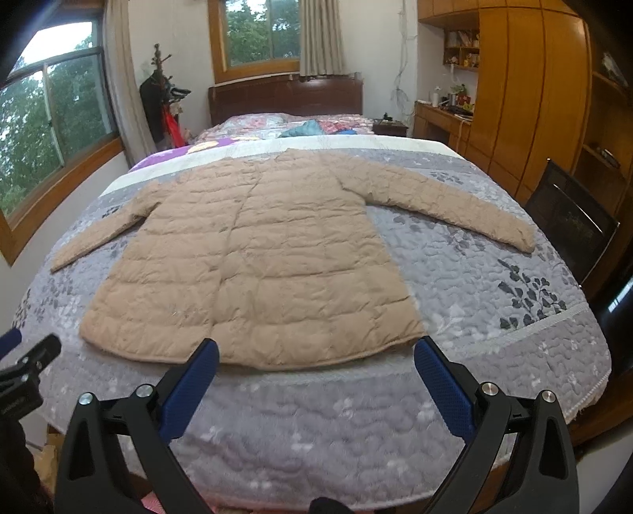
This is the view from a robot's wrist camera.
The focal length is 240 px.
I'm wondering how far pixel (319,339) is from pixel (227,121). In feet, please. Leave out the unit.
8.5
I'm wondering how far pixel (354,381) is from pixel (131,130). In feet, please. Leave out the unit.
7.4
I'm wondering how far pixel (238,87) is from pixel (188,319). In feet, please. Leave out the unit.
9.2
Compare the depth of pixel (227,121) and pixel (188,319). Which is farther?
pixel (227,121)
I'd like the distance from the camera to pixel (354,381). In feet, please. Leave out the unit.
0.7
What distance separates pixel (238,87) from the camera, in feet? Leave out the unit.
6.7
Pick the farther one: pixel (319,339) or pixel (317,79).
pixel (317,79)
